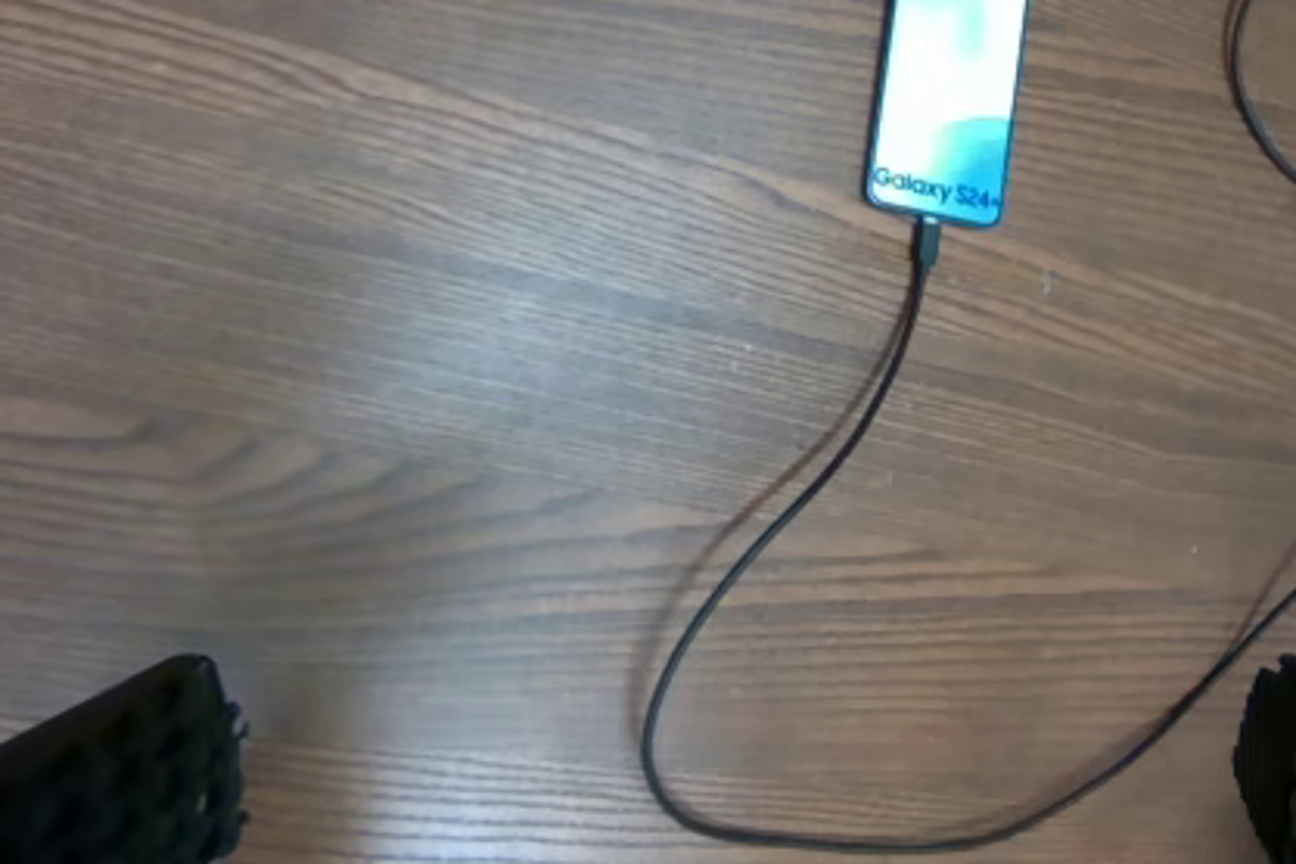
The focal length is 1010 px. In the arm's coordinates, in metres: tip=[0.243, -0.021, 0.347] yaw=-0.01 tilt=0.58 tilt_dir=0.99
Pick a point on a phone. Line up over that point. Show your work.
Phone: at (943, 138)
Spot straight below the gripper: (435, 451)
Error right in the picture ≈ 0.237 m
Error up in the picture ≈ 0.151 m
Picture right, in the arm's axes = (cos(yaw), sin(yaw)) = (cos(-0.01), sin(-0.01)) = (1.000, -0.010)
Picture up, in the arm's axes = (-sin(yaw), cos(yaw)) = (0.010, 1.000)
Move = error right * picture right + error up * picture up = 0.237 * (1.000, -0.010) + 0.151 * (0.010, 1.000) = (0.239, 0.149) m
Target = tip + move = (0.243, -0.021) + (0.239, 0.149) = (0.482, 0.128) m
Length of the move = sqrt(0.239^2 + 0.149^2) = 0.282 m
Lined up already (within 0.02 m)? 0.282 >= 0.02, so no
